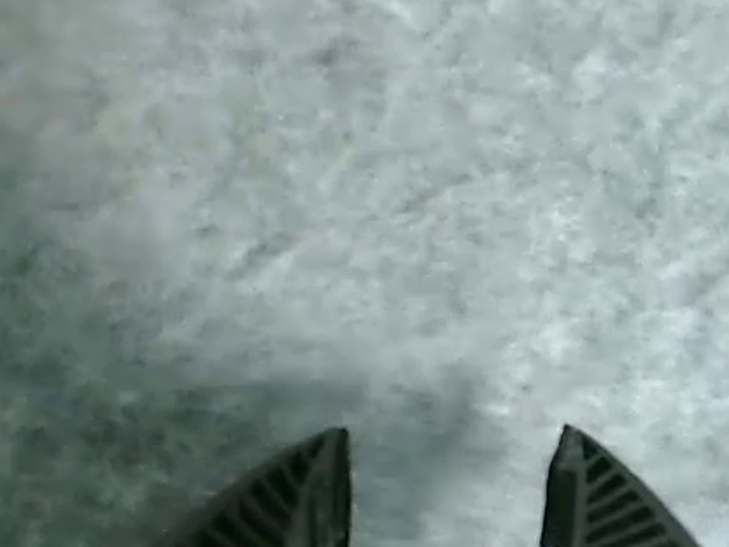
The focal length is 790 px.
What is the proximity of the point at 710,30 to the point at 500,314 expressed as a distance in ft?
0.257

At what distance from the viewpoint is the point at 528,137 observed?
0.160m

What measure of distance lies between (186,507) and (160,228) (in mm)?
52

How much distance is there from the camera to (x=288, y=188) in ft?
0.512

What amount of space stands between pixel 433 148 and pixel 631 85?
4.4 cm

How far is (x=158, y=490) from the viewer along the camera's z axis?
0.465 feet

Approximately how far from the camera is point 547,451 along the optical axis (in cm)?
14.5

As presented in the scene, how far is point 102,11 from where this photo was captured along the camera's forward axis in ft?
0.540

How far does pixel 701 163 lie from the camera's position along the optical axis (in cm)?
16.0

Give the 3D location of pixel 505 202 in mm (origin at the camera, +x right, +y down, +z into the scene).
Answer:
(28, -14, 156)

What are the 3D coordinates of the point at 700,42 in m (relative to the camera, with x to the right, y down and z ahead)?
(0.071, -0.049, 0.167)

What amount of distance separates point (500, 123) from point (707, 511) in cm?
8.5

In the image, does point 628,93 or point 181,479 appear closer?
point 181,479

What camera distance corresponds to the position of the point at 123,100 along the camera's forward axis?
160 mm

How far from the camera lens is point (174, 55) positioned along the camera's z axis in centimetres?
16.3

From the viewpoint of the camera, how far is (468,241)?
0.505ft

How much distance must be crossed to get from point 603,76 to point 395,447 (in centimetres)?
8.8

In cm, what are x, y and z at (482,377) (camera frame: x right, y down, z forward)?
(2.2, 2.0, 14.8)

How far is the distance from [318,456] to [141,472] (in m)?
0.041
